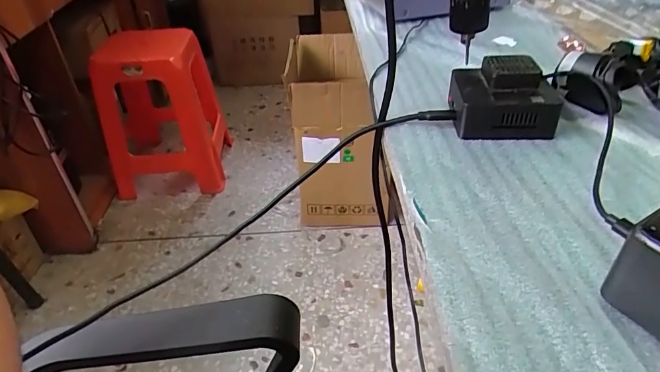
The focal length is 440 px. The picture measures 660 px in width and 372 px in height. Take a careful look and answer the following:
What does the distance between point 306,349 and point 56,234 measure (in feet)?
2.81

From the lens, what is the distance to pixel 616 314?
0.22m

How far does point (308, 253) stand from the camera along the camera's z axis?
4.333 feet

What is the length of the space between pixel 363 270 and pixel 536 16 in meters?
0.85

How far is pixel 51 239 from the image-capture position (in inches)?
53.22

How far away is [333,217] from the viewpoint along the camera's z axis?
1.39 metres

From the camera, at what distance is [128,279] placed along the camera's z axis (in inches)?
51.29

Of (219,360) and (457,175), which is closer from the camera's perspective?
(457,175)

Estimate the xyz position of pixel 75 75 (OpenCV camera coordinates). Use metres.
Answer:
(-0.867, -0.375, 1.502)

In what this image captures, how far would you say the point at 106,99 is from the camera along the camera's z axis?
60.99 inches

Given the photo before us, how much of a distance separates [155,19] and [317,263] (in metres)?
1.62

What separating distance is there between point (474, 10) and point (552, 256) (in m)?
0.21

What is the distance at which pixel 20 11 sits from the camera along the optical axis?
1.16 meters

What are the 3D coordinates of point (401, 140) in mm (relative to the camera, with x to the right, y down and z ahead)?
(59, -38, 366)

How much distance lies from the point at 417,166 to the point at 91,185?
5.169ft

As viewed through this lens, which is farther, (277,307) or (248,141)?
(248,141)

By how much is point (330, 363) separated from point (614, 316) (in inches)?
34.95

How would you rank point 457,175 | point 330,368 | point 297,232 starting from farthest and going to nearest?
point 297,232
point 330,368
point 457,175

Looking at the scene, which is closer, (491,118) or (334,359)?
(491,118)

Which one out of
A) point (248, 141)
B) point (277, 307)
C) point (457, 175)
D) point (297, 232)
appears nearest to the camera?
point (457, 175)

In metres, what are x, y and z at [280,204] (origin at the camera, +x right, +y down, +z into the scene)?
(-0.167, 0.064, 1.494)

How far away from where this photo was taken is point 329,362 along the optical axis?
1032 millimetres

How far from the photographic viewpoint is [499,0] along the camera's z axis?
609mm
